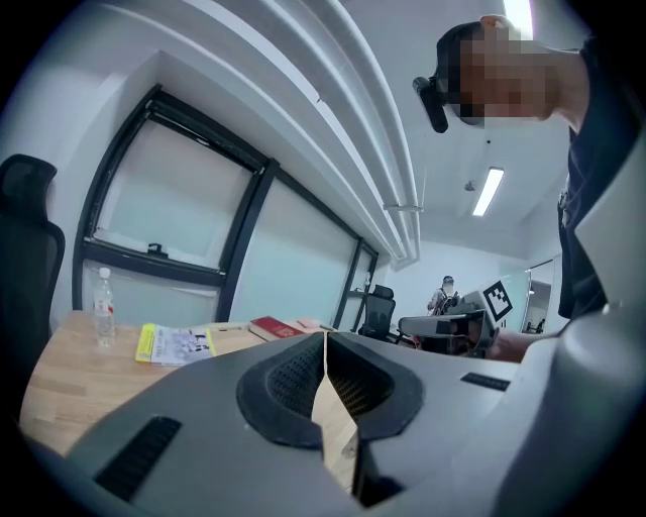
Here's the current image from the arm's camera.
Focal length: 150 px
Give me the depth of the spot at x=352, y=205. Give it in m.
It's 1.50 metres away.
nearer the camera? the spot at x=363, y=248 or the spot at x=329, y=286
The spot at x=329, y=286, it seems.
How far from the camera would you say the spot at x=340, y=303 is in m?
About 2.35 metres.
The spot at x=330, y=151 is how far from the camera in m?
The spot at x=330, y=151 sits about 1.05 metres away.
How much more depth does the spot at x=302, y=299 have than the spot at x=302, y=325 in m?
Approximately 0.66 metres.
